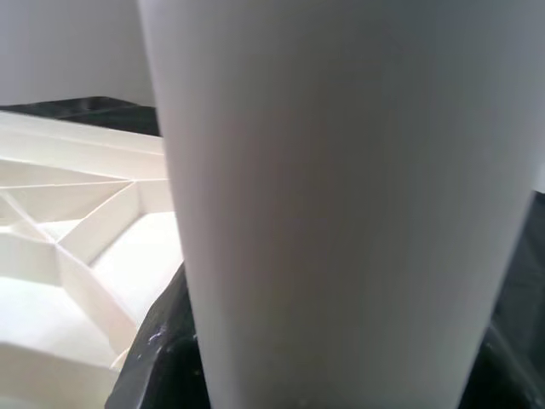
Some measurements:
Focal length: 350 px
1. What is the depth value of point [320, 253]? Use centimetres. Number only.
5.0
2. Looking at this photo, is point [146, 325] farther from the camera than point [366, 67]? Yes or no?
Yes
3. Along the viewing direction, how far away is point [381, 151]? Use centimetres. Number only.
4.4
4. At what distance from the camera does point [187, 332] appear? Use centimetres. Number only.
6.1
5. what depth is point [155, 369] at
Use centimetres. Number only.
5.7
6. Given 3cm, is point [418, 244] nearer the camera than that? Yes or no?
No
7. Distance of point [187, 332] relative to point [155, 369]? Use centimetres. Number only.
0.8
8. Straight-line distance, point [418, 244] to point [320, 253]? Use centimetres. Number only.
1.4
